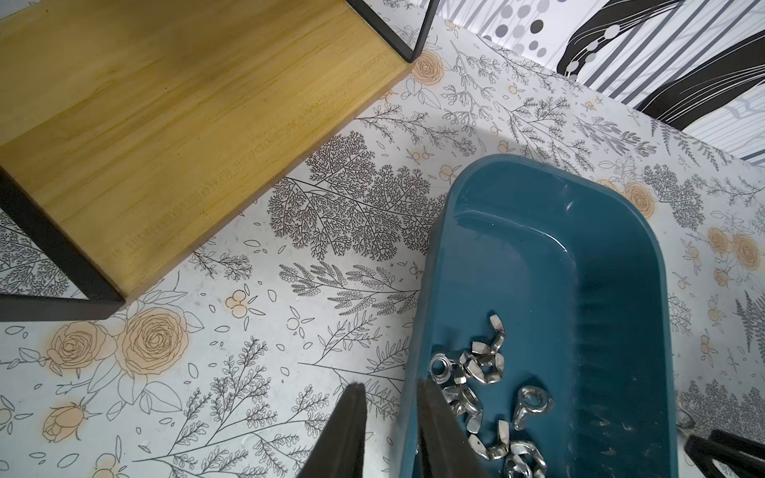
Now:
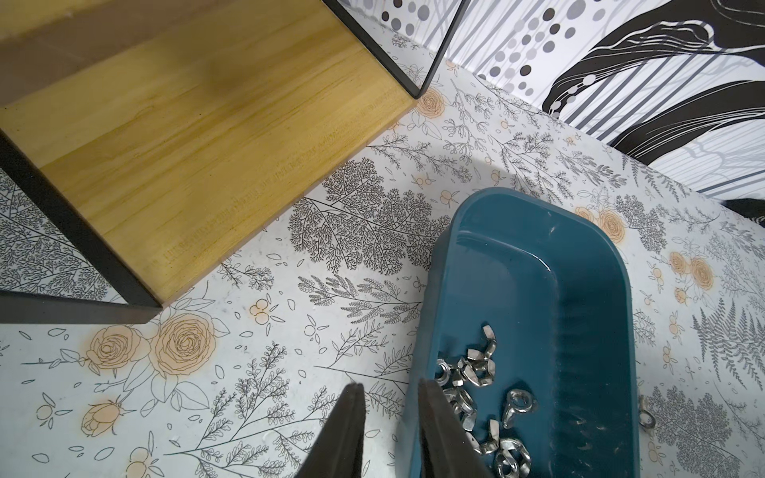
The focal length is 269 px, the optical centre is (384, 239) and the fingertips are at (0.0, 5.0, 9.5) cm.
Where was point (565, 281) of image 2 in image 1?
[585, 264]
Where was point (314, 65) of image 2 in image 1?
[294, 29]
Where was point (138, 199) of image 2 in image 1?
[98, 183]
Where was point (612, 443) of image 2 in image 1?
[642, 446]
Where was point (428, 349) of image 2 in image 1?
[421, 342]
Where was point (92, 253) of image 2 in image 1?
[47, 244]
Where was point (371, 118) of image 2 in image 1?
[359, 86]
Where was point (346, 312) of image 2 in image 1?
[334, 303]
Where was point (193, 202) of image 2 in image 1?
[158, 184]
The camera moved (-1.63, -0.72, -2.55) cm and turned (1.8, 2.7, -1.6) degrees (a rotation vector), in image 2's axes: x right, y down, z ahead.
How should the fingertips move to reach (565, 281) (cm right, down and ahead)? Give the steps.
Same point in image 1: (585, 264)
Lens distortion: small
Without the rotation = (585, 264) rotated by (-1.8, -2.7, 1.6) degrees = (566, 277)
Parallax in y = 277 − 281 = -4 px, too small to triangulate
Depth ≈ 26.8 cm
Right of the camera ≈ 18.0 cm
Down from the camera ≈ 3.9 cm
Offset = (right, down, depth) − fingertips = (18.0, 3.9, 26.8) − (0.0, 5.0, 9.5) = (18.0, -1.1, 17.3) cm
Between the fingers? no
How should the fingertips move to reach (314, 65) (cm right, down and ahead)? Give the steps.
Same point in image 1: (294, 29)
Lens distortion: small
Without the rotation = (294, 29) rotated by (-1.8, -2.7, 1.6) degrees = (288, 36)
Parallax in y = 36 − 65 = -29 px
Pixels from centre = 36 − 239 = -203 px
Depth = (focal length × move down − pixels from centre × move ahead) ÷ parallax = (269 × (-0.72) − (-203) × (-2.55)) ÷ (-29) = (-193.68 − 517.65) ÷ (-29) = -711.33 ÷ (-29) = 24.5 cm
Right of the camera ≈ -6.4 cm
Down from the camera ≈ -14.9 cm
Offset = (right, down, depth) − fingertips = (-6.4, -14.9, 24.5) − (0.0, 5.0, 9.5) = (-6.4, -19.9, 15.0) cm
Between the fingers? no
